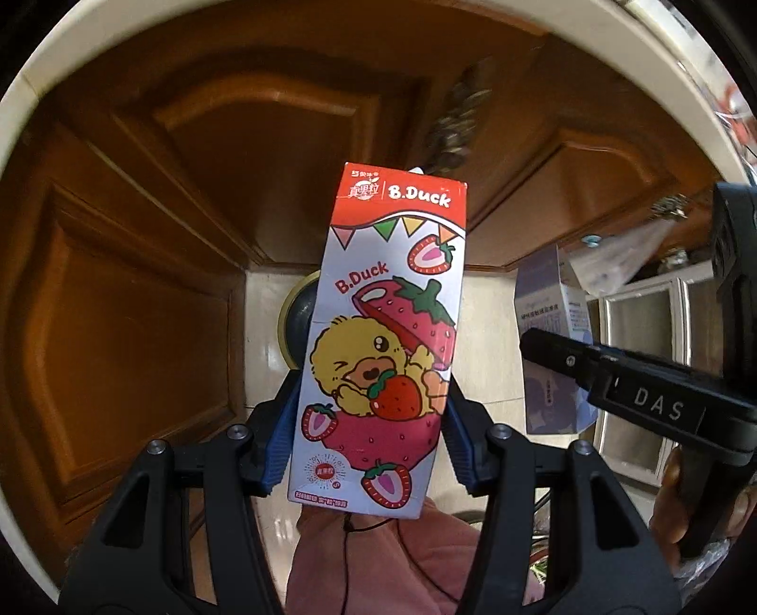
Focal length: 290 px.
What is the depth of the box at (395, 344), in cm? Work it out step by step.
Real size ≈ 5.0 cm
Endpoints: (310, 331), (453, 353)
Size in the image = √((453 - 310)² + (353 - 331)²) = 145 px
Distance = focal length · real size / size in the image = 290 · 5.0 / 145 = 10.0 cm
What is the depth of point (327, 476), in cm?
9.2
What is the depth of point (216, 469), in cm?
5.9
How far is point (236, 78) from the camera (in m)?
0.13
